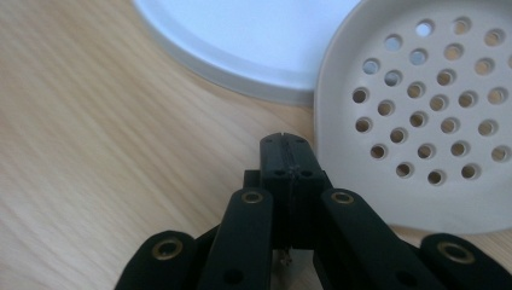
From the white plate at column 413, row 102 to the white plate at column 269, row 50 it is 2.8 in.
